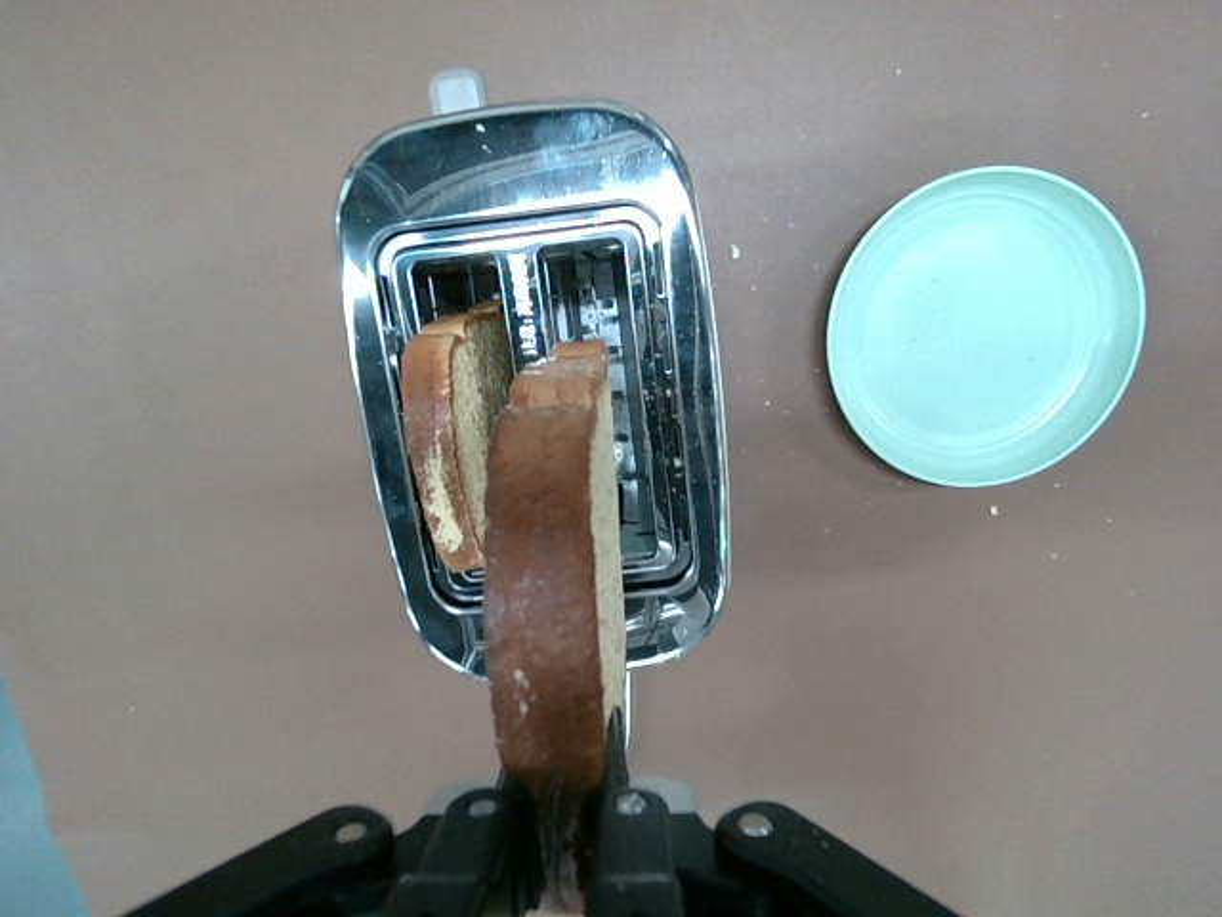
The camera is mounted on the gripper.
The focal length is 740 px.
Q1. Width across the plate, please. [millimetres]
A1. Approximately 197 mm

Q2. How far away from the viewer does the bread slice near (455, 367) sit? [millimetres]
A2. Approximately 284 mm

